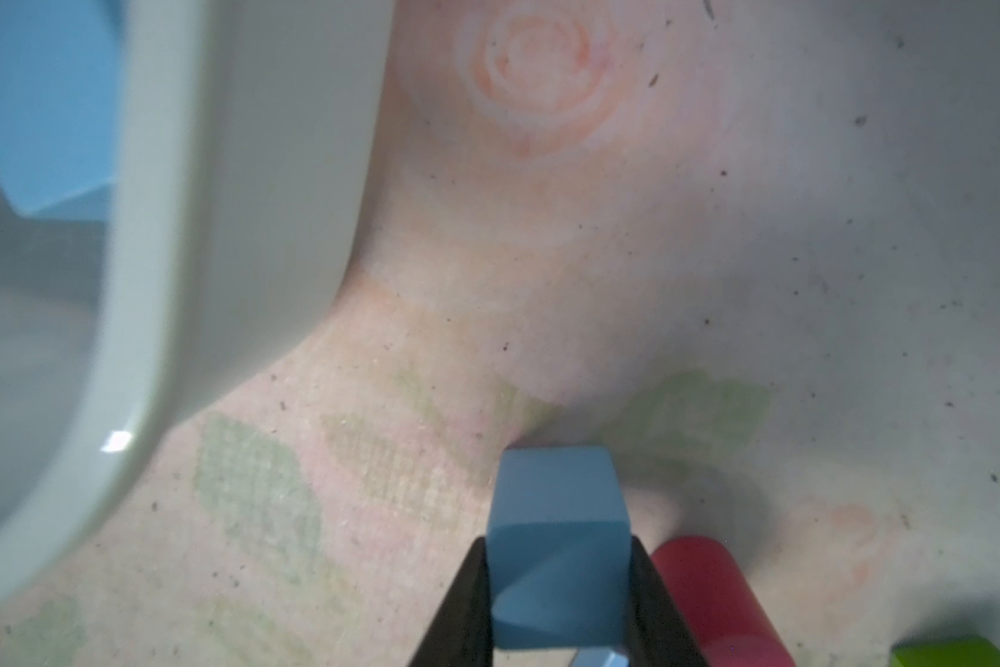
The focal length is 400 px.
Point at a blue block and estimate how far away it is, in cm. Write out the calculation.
Pixel: (560, 539)
Opposite edges: (487, 550), (630, 545)
Size in pixels = sqrt((630 - 487)^2 + (550 - 545)^2) = 143 px
Real size: about 2.9 cm
Distance from the camera = focal length * real size / size in pixels = 400 * 2.9 / 143 = 8.1 cm
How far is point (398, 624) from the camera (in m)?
0.119
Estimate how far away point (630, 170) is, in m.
0.097
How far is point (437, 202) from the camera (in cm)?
9.7
